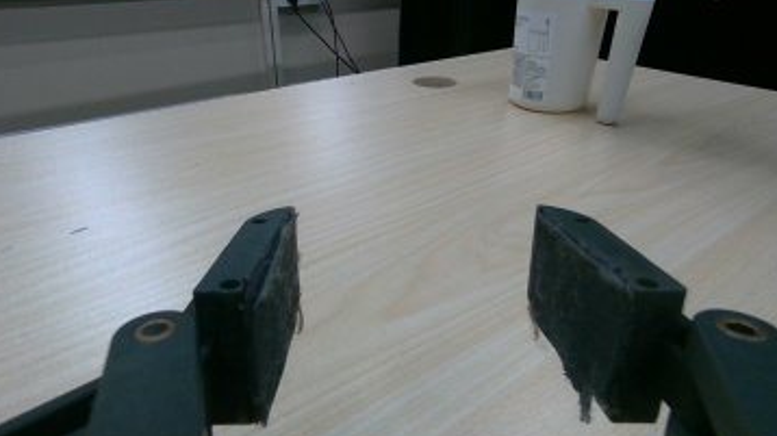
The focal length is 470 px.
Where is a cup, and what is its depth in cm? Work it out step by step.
Pixel: (556, 48)
Endpoints: (515, 40), (634, 61)
Span in pixels = sqrt((634 - 515)^2 + (61 - 40)^2) = 121 px
True span ≈ 9.6 cm
Depth = focal length * true span / span in pixels = 470 * 9.6 / 121 = 37.3 cm
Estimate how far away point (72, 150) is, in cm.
34.1
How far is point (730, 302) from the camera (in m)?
0.199
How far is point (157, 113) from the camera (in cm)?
41.7
